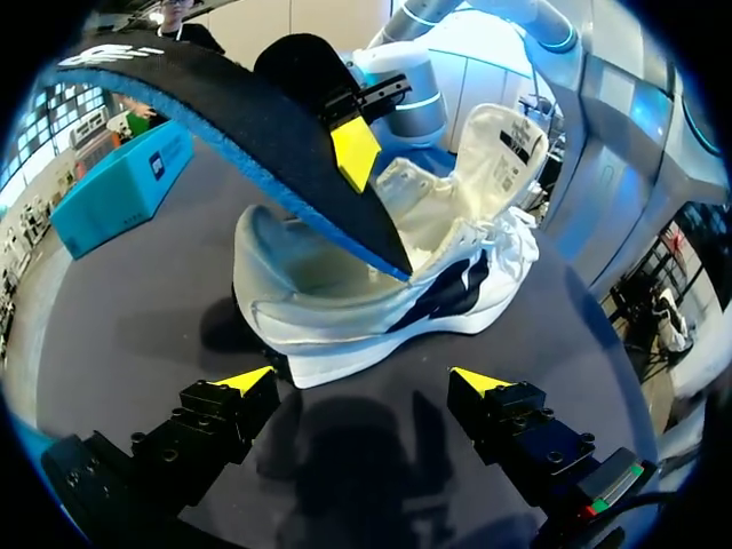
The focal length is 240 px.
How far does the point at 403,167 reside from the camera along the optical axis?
143 mm

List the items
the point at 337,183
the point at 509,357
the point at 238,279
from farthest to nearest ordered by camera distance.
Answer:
the point at 509,357, the point at 238,279, the point at 337,183

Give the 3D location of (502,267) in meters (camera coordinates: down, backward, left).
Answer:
(-0.011, -0.182, -0.118)

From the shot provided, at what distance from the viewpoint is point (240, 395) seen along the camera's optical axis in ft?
0.223

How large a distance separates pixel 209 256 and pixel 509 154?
318 mm

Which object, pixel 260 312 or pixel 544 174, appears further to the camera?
pixel 544 174

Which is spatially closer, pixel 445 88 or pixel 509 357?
pixel 509 357

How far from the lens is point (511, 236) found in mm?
166

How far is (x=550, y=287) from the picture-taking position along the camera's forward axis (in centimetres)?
24.0

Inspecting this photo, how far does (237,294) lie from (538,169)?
0.598 feet

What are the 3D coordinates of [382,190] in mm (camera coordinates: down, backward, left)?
(-60, -154, -12)

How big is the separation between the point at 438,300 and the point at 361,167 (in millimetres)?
93

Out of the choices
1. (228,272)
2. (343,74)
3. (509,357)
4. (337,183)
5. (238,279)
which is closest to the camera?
(337,183)

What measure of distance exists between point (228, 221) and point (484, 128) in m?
0.322

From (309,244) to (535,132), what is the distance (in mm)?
160

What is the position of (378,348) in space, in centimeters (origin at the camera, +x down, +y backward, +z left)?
(4.8, -16.6, -1.0)

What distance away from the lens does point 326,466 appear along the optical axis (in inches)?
5.12

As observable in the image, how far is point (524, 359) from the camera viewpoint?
0.601ft

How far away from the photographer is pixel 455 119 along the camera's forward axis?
194.1cm

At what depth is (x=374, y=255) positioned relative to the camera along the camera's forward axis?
8.1cm

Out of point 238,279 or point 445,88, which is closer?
point 238,279

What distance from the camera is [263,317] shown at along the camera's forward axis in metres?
0.120

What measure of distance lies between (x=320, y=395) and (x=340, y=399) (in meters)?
0.015
